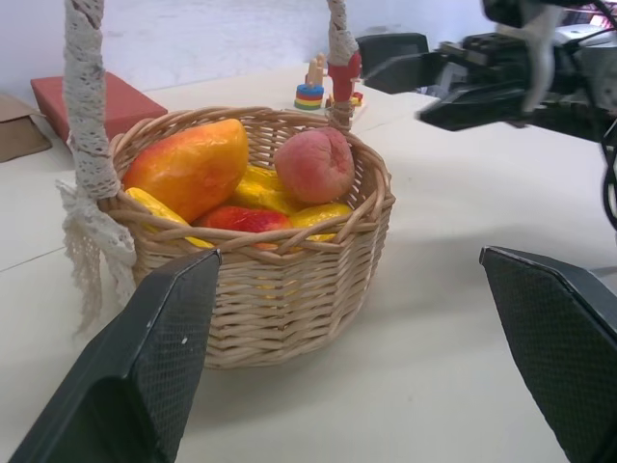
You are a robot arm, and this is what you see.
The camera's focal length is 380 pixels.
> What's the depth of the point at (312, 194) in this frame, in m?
0.285 m
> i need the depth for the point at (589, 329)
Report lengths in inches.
2.5 in
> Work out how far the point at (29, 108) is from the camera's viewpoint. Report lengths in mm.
485 mm
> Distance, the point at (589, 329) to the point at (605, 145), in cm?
27.7 cm
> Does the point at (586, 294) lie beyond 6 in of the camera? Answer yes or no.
No
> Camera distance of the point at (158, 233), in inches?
7.1 in
